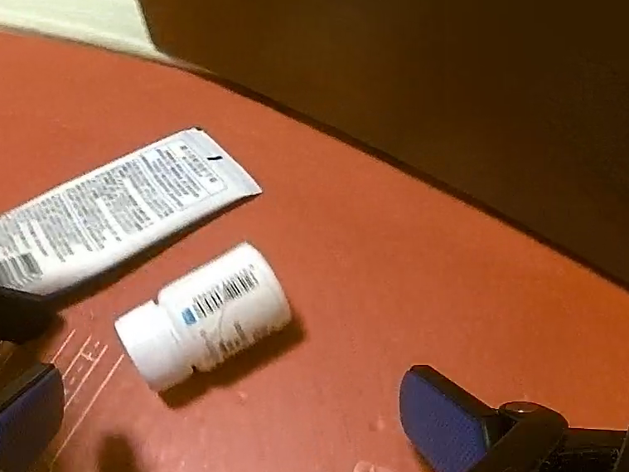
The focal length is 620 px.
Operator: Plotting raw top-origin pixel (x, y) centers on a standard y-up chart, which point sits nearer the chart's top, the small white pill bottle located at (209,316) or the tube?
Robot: The small white pill bottle.
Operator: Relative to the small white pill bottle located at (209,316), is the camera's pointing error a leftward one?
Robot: No.
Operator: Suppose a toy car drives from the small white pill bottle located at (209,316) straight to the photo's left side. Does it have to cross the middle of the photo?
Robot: No.
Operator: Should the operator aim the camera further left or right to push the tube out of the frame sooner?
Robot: Right.
